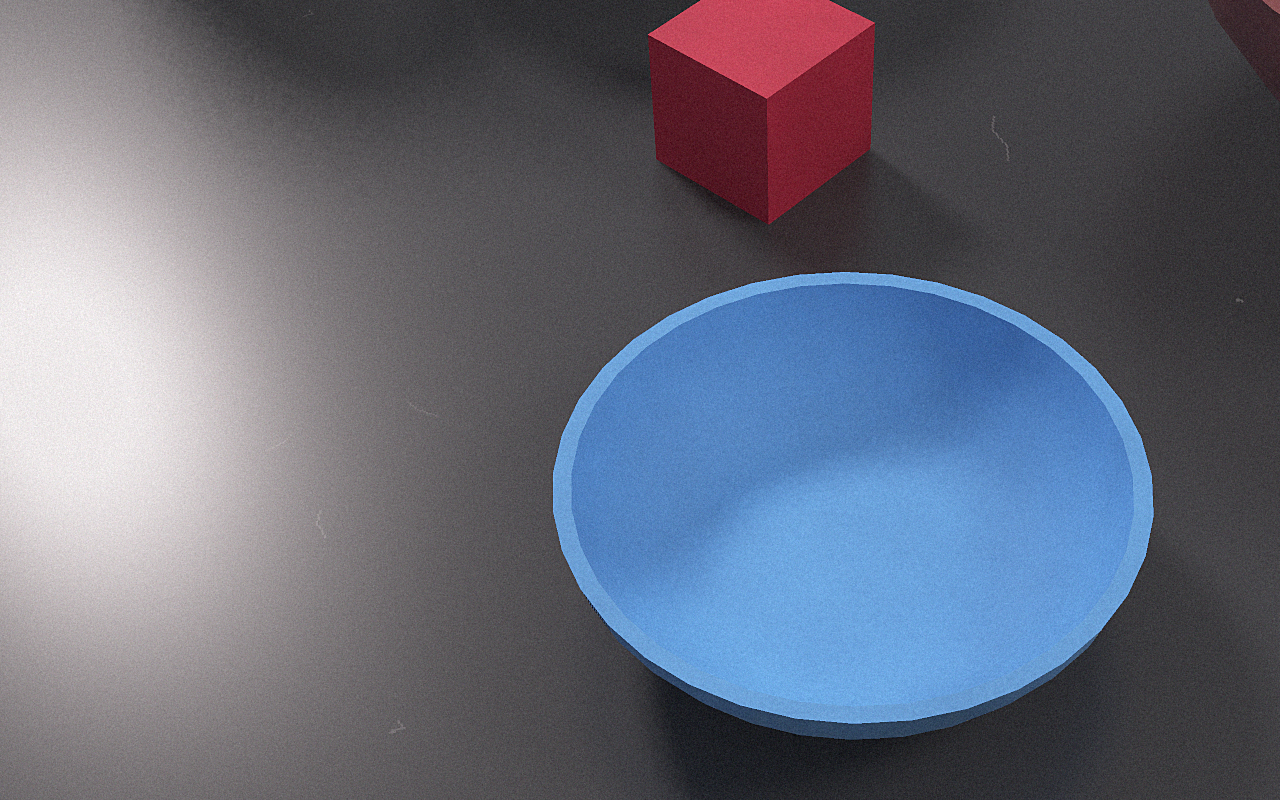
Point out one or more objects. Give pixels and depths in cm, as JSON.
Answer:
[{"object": "block", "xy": [762, 97], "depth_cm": 37.4}]

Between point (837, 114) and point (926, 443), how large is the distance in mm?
83

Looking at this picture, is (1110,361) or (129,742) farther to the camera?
(1110,361)

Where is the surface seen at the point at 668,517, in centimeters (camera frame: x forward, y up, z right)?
(33.6, -2.0, 0.5)

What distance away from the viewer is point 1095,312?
0.374 metres

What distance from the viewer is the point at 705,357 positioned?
346 mm

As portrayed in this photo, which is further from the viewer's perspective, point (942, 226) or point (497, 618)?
point (942, 226)

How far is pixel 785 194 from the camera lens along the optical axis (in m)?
0.395

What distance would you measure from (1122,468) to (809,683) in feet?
0.201

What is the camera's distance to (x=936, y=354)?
346mm

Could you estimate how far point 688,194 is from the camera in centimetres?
40.4

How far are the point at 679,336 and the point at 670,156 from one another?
3.06 inches

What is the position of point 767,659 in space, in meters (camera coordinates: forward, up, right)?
(0.317, -0.042, 0.021)

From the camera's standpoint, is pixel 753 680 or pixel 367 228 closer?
pixel 753 680

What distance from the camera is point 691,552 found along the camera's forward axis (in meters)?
0.333

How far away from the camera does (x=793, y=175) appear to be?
39.4cm

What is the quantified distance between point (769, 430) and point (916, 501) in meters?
0.030

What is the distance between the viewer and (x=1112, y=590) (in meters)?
0.296
